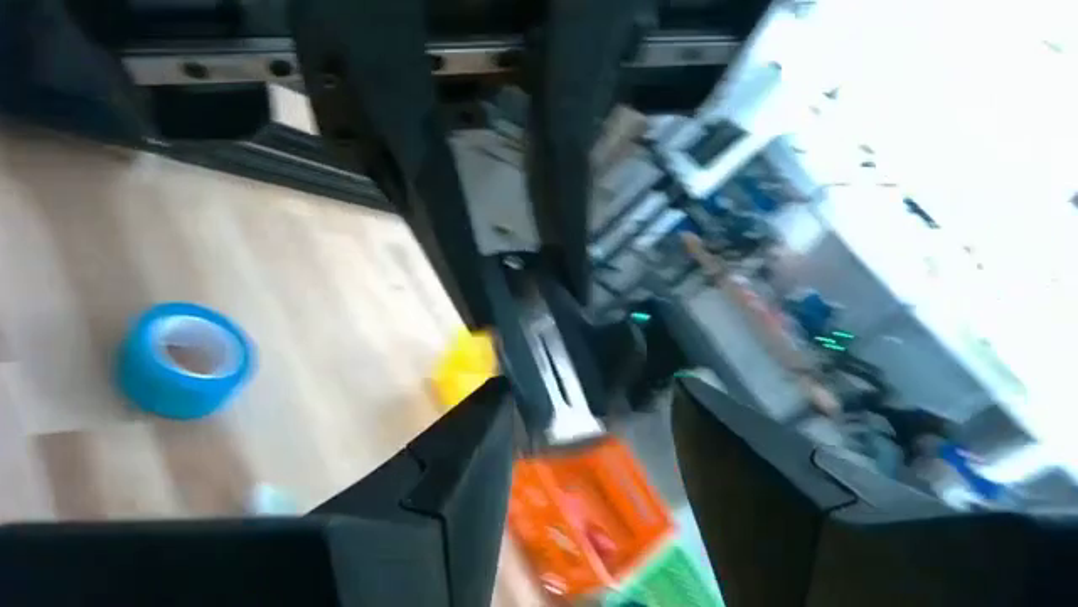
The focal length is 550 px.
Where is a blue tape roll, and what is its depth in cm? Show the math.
Location: (170, 346)
Edge pixels: (158, 413), (210, 310)
Apparent span = sqrt((210 - 158)^2 + (413 - 310)^2) = 115 px
True span ≈ 5.9 cm
Distance = focal length * true span / apparent span = 550 * 5.9 / 115 = 28.2 cm
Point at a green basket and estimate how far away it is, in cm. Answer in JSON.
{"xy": [671, 574], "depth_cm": 46.8}
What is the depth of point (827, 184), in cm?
330.8
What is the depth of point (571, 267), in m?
0.13
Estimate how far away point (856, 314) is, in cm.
312.5
